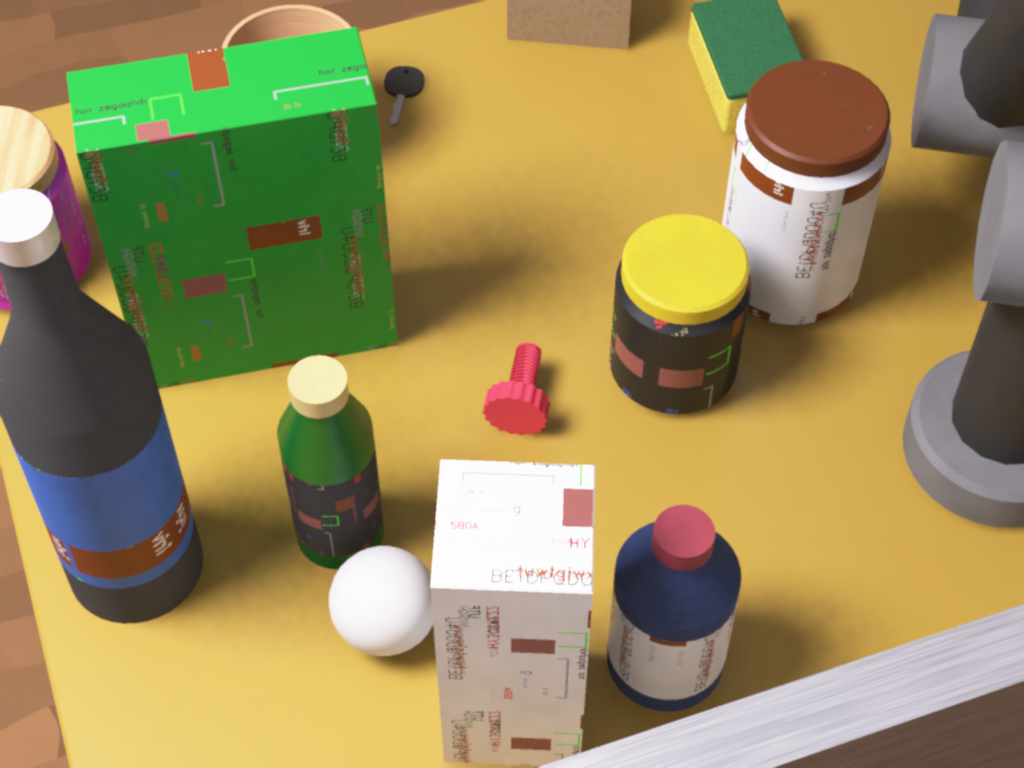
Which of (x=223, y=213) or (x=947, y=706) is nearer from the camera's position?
(x=947, y=706)

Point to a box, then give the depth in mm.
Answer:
[512, 609], 808 mm

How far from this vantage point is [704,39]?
1215 mm

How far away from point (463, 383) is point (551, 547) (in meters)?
0.299

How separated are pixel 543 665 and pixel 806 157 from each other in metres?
0.332

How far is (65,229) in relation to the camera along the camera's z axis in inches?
43.02

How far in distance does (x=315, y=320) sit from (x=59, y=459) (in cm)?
24.2

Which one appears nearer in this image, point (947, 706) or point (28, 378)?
point (947, 706)

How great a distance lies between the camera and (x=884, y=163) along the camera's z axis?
1.023 m

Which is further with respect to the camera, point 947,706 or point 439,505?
point 439,505

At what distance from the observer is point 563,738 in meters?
0.918

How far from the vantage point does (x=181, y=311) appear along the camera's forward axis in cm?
103.5

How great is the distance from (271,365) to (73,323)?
0.280 metres

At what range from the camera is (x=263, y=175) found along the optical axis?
0.960m

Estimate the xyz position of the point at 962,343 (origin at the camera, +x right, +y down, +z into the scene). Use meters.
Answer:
(0.278, -0.025, 1.110)

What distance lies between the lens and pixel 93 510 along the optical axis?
900 mm

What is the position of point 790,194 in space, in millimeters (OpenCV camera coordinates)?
(157, -107, 1017)

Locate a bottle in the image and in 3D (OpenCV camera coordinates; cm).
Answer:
(329, 465), at (-9.4, 4.2, 93.1)

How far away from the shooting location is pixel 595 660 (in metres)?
0.984
